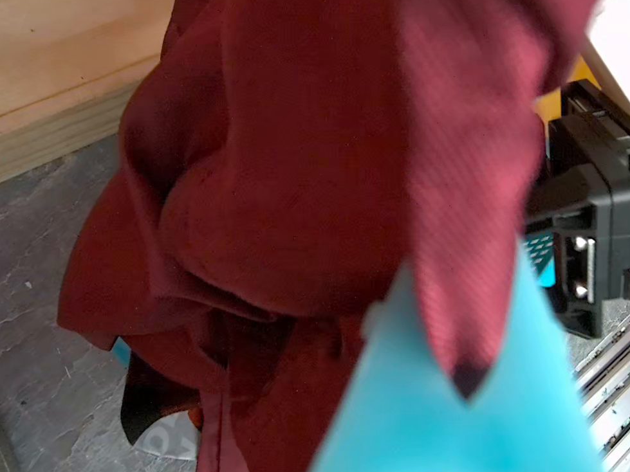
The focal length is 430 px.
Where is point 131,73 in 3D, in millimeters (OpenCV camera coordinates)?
(-154, -133, 419)

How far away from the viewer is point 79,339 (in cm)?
39.5

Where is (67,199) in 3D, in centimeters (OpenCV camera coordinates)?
(-21.3, -3.0, 43.4)

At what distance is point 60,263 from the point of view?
1.361ft

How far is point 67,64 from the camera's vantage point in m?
0.474

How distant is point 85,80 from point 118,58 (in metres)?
0.037

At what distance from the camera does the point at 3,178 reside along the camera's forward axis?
1.416 ft

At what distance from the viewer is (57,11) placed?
0.492 meters

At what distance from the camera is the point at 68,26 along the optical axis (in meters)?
0.487

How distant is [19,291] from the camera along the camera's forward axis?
15.97 inches

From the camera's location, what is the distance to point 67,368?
0.388 meters

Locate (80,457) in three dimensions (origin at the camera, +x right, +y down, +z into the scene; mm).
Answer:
(-173, 158, 367)

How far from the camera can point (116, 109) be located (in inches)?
17.03
